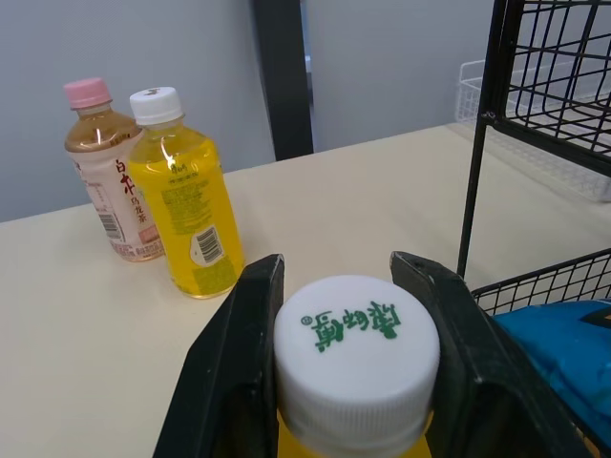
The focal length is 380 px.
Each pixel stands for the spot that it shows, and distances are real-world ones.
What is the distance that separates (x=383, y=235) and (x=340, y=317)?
0.28 m

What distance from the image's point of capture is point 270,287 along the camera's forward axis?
0.263 feet

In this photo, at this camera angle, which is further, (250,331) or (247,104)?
(247,104)

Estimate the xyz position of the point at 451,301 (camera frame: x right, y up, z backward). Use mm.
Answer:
(28, -14, -73)

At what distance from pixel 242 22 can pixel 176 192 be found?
0.41 m

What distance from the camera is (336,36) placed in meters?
0.59

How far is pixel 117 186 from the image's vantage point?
11.89 inches

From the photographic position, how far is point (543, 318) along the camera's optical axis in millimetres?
168

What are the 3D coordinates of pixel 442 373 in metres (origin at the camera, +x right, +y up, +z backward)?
(0.024, -0.025, -0.066)

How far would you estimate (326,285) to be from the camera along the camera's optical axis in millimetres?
78

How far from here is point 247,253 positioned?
34.2 centimetres

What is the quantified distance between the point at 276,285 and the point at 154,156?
0.608ft

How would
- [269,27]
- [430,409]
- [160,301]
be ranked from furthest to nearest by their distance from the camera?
[269,27] > [160,301] > [430,409]

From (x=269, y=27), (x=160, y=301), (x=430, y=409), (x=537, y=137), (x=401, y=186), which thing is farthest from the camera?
(x=269, y=27)

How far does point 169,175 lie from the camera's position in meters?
0.23

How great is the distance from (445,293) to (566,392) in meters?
0.12

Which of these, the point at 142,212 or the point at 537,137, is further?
the point at 142,212

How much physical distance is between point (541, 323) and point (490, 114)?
0.10 m

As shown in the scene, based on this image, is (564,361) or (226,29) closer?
(564,361)

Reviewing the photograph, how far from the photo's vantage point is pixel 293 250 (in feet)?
1.11

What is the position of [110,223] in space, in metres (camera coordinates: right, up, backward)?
(-0.168, 0.005, -0.322)

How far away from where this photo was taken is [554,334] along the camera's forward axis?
0.525 ft

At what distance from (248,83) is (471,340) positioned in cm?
59.6
